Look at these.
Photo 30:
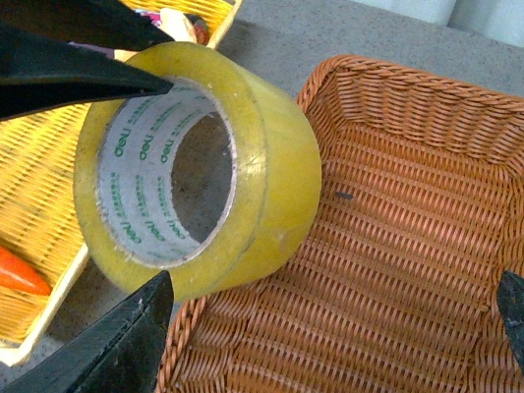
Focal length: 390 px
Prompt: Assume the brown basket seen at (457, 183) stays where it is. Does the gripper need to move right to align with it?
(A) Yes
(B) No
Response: (A)

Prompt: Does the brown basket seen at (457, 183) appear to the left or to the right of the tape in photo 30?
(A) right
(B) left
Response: (A)

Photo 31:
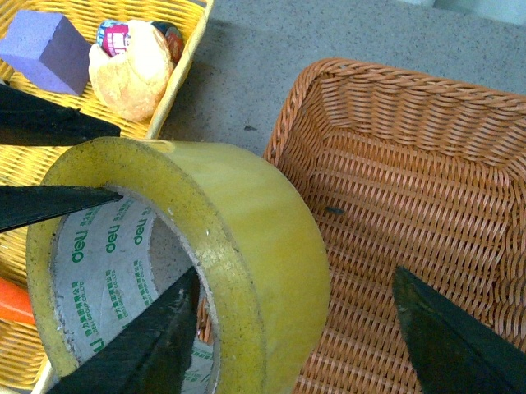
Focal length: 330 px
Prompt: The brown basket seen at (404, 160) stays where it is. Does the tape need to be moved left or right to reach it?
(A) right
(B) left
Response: (A)

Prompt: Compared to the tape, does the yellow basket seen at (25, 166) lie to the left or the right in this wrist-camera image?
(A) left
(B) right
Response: (A)

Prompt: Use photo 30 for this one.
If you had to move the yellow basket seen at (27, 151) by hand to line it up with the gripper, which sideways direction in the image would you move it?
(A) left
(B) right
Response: (B)

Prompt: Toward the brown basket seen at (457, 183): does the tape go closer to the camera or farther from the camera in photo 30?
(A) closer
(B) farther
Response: (B)

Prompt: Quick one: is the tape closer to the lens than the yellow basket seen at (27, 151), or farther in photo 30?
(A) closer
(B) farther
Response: (A)

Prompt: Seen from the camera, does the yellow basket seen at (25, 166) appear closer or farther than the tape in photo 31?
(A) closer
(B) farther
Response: (B)

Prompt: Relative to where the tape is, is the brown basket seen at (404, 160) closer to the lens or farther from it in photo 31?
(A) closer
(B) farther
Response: (B)

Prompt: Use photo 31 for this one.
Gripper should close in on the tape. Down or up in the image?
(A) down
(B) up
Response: (B)

